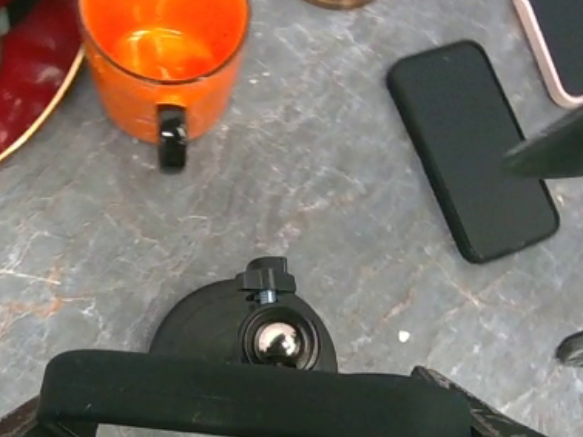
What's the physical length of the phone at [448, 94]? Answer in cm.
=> Maybe 14.8cm.
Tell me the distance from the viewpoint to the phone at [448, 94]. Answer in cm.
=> It's 40.9cm away.
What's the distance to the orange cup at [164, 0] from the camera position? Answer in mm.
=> Around 356mm.
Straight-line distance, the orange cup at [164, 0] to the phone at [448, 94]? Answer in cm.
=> Best guess: 19.5cm.
